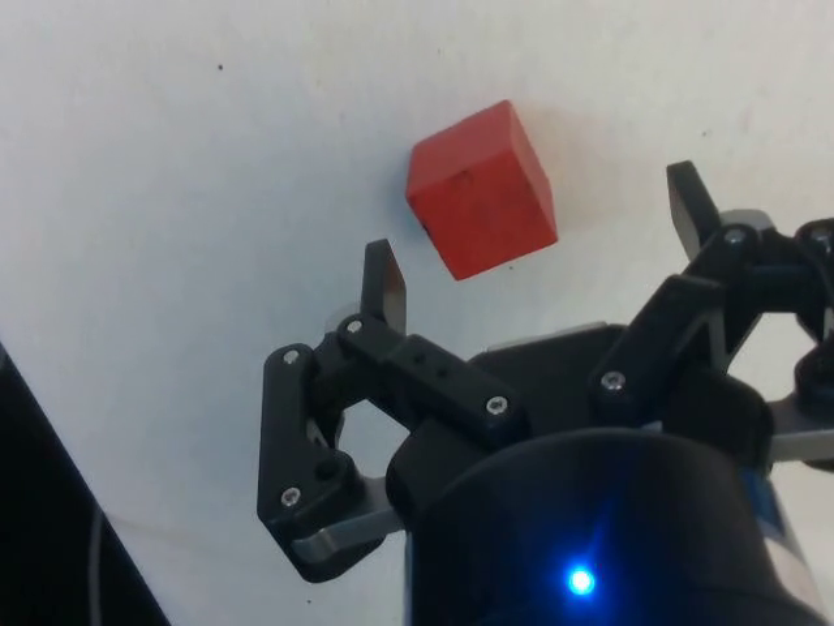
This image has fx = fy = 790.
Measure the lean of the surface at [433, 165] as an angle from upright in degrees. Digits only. 2
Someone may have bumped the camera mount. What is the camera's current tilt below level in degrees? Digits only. 53
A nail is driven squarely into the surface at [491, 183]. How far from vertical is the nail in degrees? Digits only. 2
